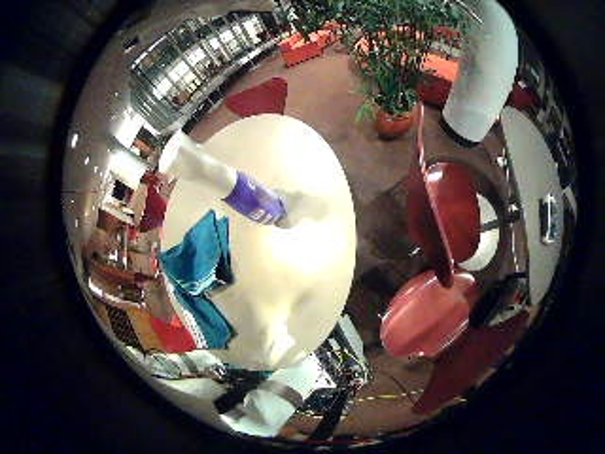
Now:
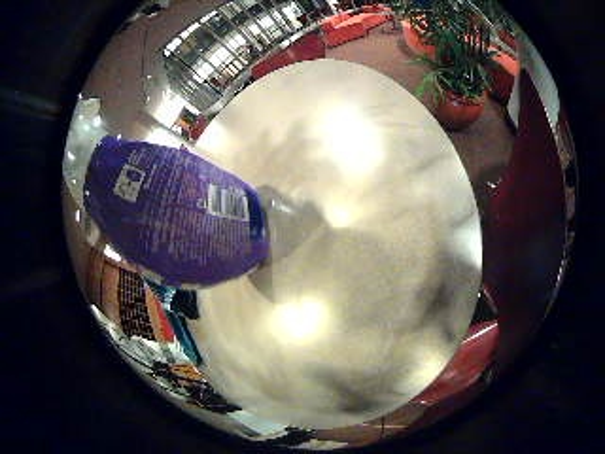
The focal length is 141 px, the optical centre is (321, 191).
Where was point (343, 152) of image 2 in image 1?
[307, 174]
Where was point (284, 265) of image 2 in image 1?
[292, 214]
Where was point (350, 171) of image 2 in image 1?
[310, 180]
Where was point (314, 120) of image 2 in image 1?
[294, 160]
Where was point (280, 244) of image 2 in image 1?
[290, 208]
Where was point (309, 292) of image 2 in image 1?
[303, 218]
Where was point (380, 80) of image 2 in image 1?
[320, 141]
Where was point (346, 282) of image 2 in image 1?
[314, 211]
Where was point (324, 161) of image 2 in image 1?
[301, 178]
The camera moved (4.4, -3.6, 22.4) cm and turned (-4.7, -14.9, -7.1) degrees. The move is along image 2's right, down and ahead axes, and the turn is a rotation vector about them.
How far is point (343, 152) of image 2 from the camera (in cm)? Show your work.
Match in image 1: (307, 174)
Lens distortion: small
Without the rotation = (307, 174) rotated by (4.7, 14.9, 7.1) degrees = (347, 163)
Parallax in y = 163 - 152 = 11 px
Pixels from centre = 163 - 191 = -28 px
Depth = (focal length * move down - pixels from centre * move ahead) / parallax = (141 * (-3.6) - (-28) * 22.4) / 11 = (-507.6 - (-627.2)) / 11 = 119.6 / 11 = 10.9 cm
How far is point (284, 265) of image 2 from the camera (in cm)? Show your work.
Match in image 1: (292, 214)
Lens distortion: too large to triangulate
Depth: about 10.2 cm
